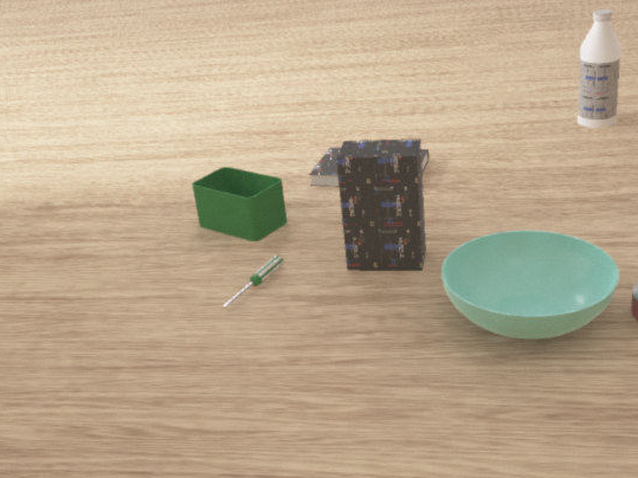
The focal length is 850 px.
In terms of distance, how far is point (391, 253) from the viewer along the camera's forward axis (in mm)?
1115

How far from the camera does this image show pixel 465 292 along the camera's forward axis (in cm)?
102.2

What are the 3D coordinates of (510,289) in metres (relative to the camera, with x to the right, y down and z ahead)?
(0.237, 0.062, 1.045)

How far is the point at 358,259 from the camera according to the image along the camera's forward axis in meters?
1.128

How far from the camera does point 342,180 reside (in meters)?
1.078

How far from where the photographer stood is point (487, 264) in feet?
3.469

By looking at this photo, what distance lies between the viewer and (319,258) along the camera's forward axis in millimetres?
1179

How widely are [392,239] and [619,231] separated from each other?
1.054ft

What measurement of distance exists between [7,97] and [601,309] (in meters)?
1.630

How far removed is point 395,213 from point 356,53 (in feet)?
3.613

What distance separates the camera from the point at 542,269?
1.051 metres

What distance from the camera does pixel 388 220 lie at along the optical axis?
1.092 m

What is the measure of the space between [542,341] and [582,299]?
0.085 m

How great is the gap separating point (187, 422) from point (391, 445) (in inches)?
8.58

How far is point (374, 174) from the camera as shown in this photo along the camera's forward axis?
106.6 cm

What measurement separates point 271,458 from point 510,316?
291 mm

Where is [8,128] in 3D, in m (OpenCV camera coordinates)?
(-0.679, -0.242, 1.852)

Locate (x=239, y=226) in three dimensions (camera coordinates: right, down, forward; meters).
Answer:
(-0.117, -0.018, 1.249)
